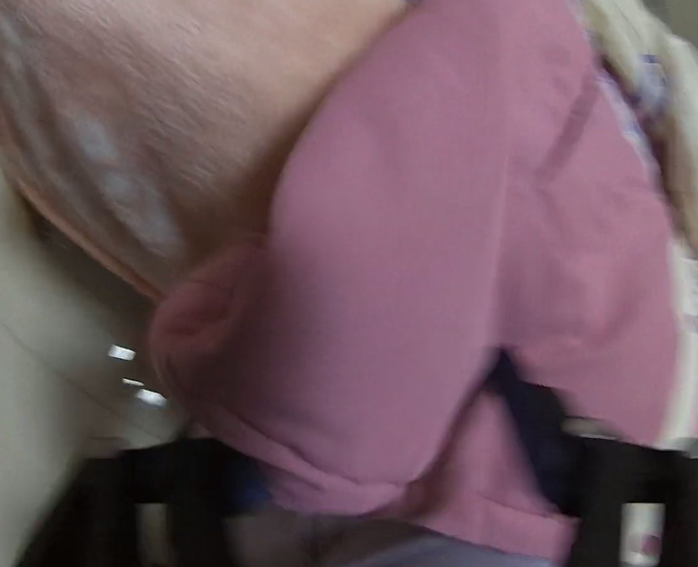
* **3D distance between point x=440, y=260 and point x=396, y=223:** 11 mm
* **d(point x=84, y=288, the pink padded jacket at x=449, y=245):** 568 mm
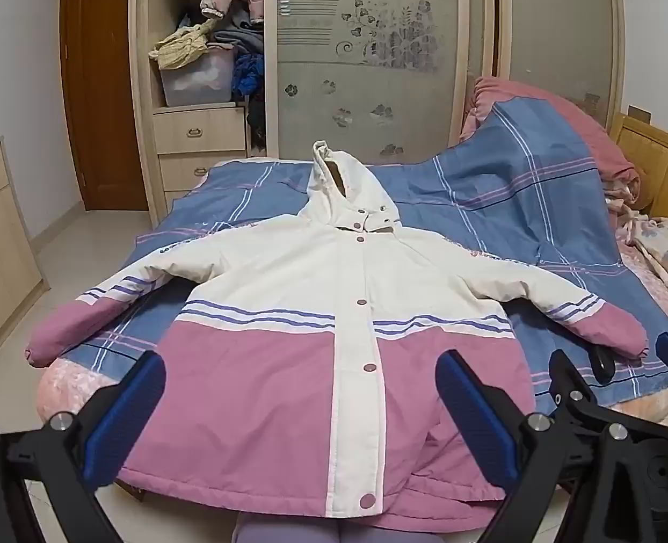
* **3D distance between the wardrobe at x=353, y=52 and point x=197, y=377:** 1228 mm
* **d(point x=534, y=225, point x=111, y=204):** 2310 mm
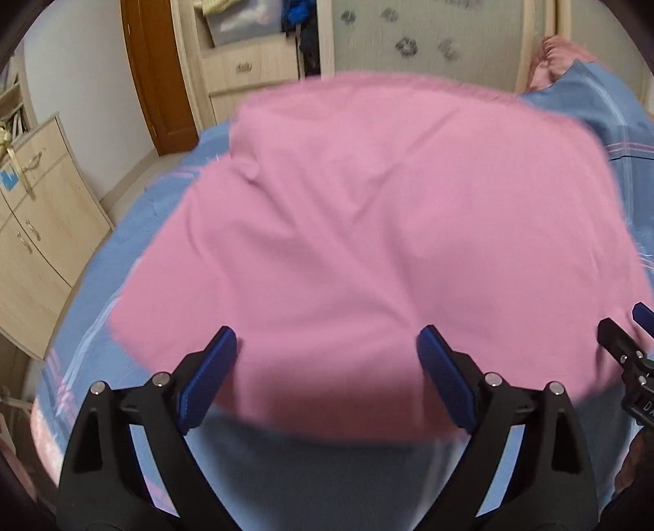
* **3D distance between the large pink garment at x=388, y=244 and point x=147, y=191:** 401 mm
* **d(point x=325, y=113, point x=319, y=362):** 181 mm
